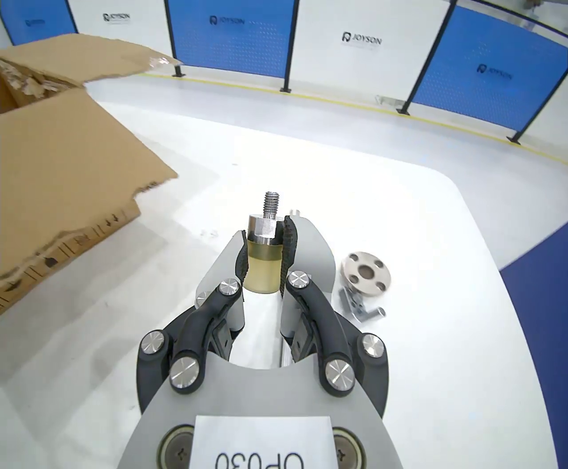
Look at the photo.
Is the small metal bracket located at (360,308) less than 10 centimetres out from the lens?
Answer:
No
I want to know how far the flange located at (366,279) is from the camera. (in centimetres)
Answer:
24.9 centimetres
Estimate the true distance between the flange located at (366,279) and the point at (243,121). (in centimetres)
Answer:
201.5 centimetres
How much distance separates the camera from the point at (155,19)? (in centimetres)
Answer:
229.6 centimetres
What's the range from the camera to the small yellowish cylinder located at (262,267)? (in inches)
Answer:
4.9 inches
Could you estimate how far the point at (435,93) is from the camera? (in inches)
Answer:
83.8 inches
